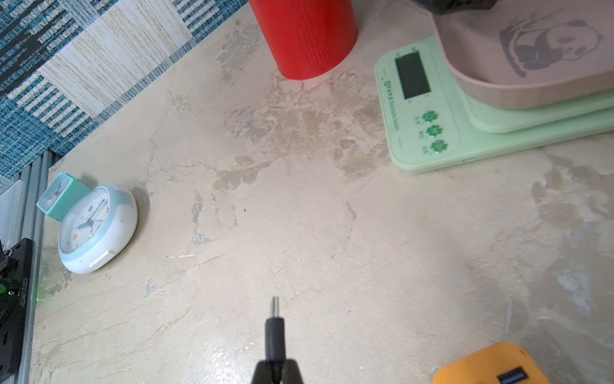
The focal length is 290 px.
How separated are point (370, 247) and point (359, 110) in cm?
14.3

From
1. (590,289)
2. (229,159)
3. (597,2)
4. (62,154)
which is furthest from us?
(62,154)

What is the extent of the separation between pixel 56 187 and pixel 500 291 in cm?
55.1

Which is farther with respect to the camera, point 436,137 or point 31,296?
point 31,296

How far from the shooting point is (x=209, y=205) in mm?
323

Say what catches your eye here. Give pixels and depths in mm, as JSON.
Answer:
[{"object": "charging plug", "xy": [274, 331], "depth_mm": 94}, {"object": "red cup", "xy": [300, 25], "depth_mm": 322}, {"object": "electronic scale", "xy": [453, 156], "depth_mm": 234}]

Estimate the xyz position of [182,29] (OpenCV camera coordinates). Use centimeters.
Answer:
(-24.0, -28.7, 56.2)

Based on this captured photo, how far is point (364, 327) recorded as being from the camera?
209 mm

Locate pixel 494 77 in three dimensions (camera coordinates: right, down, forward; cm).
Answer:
(13.6, -7.7, 23.6)

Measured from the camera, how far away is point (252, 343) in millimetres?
229

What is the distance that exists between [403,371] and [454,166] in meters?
0.151

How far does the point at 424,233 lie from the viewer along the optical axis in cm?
23.0

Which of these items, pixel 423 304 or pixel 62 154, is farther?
pixel 62 154

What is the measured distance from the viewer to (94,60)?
51.8 centimetres

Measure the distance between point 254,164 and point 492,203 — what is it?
222 millimetres

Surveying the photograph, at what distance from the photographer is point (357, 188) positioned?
0.270 m

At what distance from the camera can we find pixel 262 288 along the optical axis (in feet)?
0.823

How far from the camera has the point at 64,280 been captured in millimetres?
347
